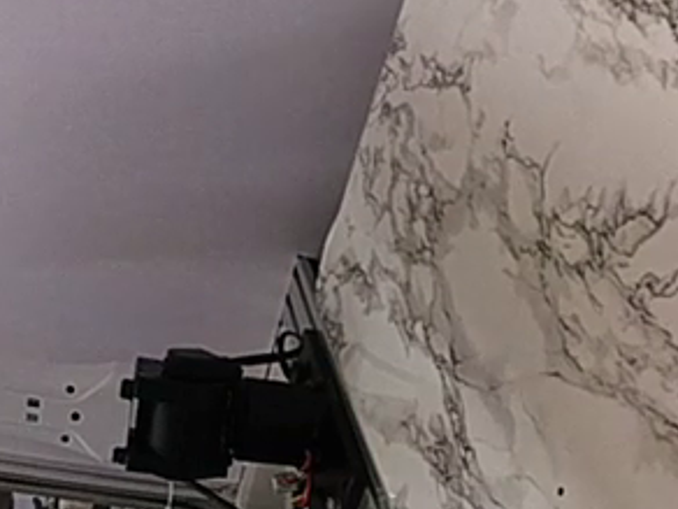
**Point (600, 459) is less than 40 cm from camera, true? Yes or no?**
Yes.

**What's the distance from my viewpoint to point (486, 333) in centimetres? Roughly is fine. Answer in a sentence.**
The depth is 38 cm.

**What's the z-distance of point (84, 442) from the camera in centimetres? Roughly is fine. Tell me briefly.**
Approximately 50 cm.

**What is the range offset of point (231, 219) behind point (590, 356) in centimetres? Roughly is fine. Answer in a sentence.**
My estimate is 44 cm.

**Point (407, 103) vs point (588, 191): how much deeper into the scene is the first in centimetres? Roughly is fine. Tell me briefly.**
23 cm more distance.

